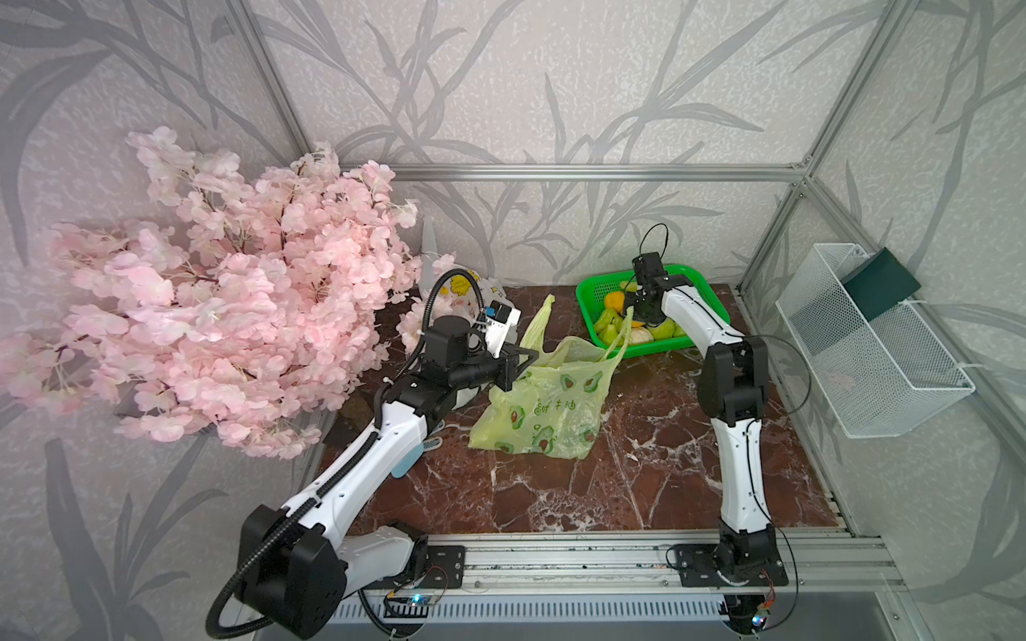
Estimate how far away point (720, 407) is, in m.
0.622
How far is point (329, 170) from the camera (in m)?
0.627
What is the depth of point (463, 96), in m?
0.852
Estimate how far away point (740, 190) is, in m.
1.025
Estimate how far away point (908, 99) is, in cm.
72.7
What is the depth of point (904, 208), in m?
0.738
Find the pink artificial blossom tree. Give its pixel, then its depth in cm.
(246, 307), 42.3 cm
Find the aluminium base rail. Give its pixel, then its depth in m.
(599, 580), 0.739 m
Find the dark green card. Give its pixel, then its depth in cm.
(876, 286), 74.4 cm
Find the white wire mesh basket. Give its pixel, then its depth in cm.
(888, 381), 62.4 cm
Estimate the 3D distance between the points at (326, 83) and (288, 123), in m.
0.121
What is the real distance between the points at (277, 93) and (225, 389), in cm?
67.4
